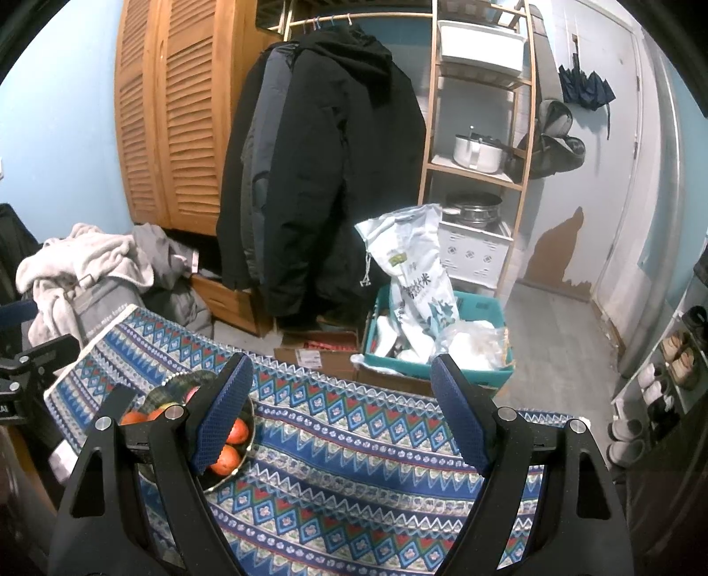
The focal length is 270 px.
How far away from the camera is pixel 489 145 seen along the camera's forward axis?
0.586 m

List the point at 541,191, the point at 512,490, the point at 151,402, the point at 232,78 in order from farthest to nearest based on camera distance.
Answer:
the point at 541,191 > the point at 232,78 > the point at 151,402 > the point at 512,490

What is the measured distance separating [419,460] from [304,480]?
18.1cm

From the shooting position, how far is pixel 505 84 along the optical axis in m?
0.558

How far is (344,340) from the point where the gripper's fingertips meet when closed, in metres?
0.770

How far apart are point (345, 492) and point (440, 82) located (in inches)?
44.67

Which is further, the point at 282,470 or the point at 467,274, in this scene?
the point at 467,274

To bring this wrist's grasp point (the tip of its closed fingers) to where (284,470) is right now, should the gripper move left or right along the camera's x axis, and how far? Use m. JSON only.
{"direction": "left", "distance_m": 0.085}

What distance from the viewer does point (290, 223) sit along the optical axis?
561mm

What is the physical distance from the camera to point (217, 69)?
50.7cm

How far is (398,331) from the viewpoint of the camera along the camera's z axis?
25.11 inches

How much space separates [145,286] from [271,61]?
69.7 cm

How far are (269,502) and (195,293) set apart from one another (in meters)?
0.939

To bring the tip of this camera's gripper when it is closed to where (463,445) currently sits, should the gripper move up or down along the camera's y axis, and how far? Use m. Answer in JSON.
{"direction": "down", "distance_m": 0.017}

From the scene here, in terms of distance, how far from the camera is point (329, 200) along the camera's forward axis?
0.577m

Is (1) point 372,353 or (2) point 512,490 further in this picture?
(1) point 372,353

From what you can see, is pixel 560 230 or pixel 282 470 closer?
pixel 282 470

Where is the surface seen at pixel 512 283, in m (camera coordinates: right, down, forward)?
(0.736, -0.012, 1.019)

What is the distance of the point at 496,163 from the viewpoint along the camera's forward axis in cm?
62.2

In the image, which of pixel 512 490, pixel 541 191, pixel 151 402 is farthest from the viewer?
pixel 541 191

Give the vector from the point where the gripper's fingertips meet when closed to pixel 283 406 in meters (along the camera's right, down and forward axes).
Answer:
(-0.098, 0.161, 0.285)

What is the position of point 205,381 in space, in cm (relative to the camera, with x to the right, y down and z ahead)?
(-24.3, 16.8, 42.4)

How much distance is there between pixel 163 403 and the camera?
1.279ft

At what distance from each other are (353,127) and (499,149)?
41.6 centimetres

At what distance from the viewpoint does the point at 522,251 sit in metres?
0.928

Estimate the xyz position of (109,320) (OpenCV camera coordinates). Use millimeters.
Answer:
(-625, 91, 533)

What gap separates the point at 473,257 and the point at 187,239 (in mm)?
1085
